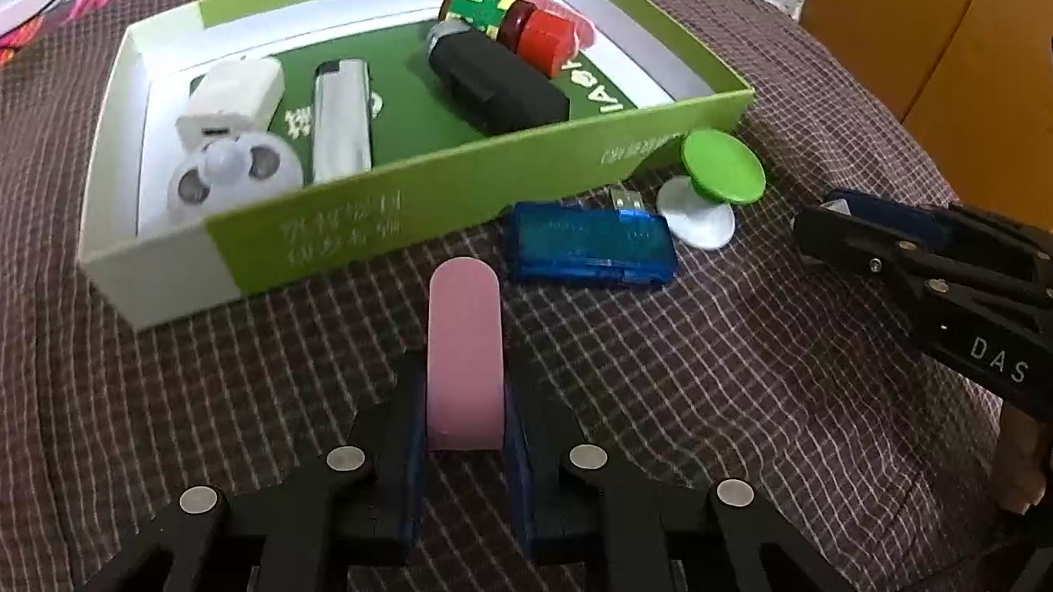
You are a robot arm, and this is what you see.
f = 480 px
Q1. Suppose something hits the white charger cube located at (236, 98) on the side opposite the pink eraser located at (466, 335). Does the white charger cube located at (236, 98) move right or left in the image?
A1. right

Q2. A crop window starts centred on the image; to bring it closer to the green box located at (157, 275), should it slide left or right?
A2. left

Q3. Scanning the picture right to left like Arabic text, which would you reach first, the pink eraser or the white charger cube located at (236, 98)?
A3. the pink eraser

Q4. With image rows numbered from the top starting at zero, is the row number of the white charger cube located at (236, 98) larger than that of the pink eraser?
A4. no

Q5. Which is safer from a crop that removes the top part of the photo, the white charger cube located at (236, 98) or the pink eraser?
A5. the pink eraser

